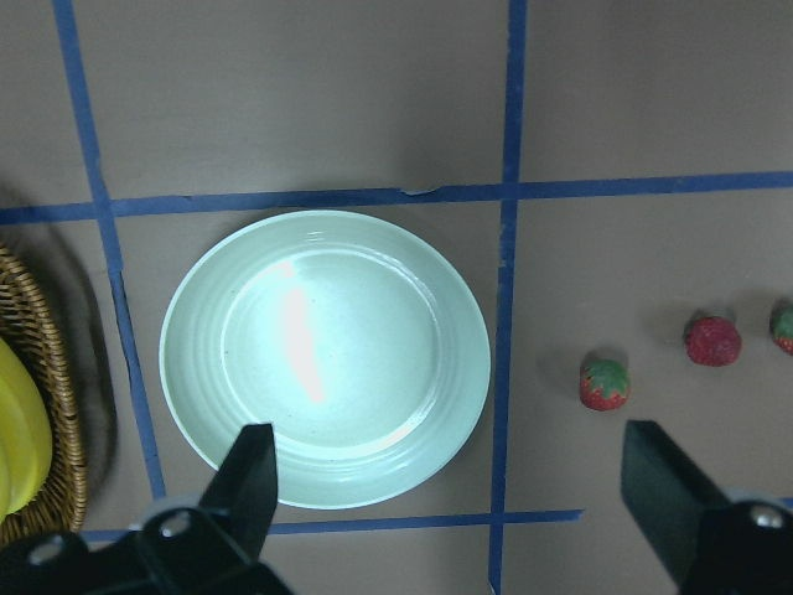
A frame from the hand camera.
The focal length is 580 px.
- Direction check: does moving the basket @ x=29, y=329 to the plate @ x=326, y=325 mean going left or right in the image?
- Right.
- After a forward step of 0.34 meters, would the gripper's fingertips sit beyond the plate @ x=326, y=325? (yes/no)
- Yes.
